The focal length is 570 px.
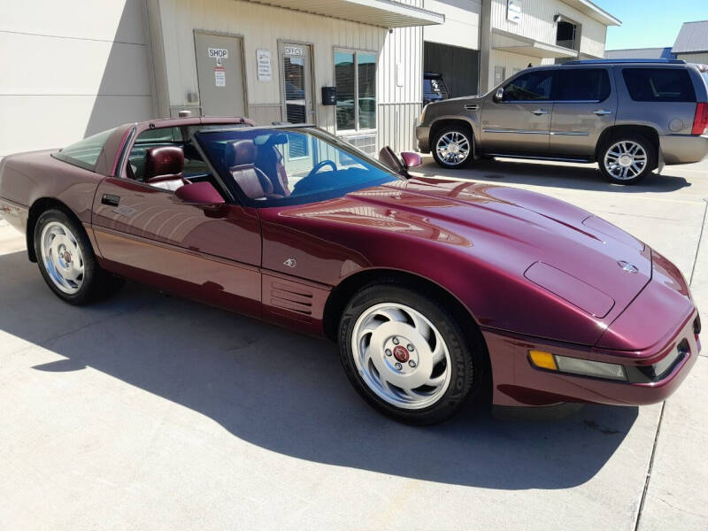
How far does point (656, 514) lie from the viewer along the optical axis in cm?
210

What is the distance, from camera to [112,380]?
308 cm

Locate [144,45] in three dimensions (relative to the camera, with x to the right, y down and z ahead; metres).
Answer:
(-2.82, -2.96, 7.64)

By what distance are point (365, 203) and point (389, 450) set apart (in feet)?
4.23

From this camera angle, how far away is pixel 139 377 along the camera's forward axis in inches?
123

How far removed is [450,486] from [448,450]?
23 cm

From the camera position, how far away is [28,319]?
3895 millimetres

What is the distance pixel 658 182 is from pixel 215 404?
9207mm

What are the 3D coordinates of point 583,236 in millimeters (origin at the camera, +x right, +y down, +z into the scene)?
(1186, -149, 2930)

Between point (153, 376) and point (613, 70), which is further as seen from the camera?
point (613, 70)

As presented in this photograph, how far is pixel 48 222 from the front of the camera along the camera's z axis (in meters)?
4.06

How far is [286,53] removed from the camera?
31.3 ft

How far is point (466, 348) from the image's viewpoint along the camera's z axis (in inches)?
92.0

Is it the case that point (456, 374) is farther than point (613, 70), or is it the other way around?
point (613, 70)

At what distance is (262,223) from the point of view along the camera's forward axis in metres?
2.90

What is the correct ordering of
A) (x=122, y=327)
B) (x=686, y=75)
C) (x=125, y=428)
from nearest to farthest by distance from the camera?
1. (x=125, y=428)
2. (x=122, y=327)
3. (x=686, y=75)

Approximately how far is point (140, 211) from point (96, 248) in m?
0.55

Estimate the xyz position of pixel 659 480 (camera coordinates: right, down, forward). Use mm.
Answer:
(1228, 862, 2279)

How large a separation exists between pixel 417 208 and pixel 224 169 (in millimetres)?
1077

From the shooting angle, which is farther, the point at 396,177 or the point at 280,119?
the point at 280,119

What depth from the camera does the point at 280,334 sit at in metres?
3.65

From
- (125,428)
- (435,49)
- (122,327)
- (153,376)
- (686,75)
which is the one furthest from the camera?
(435,49)

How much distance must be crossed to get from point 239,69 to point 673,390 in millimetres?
8061
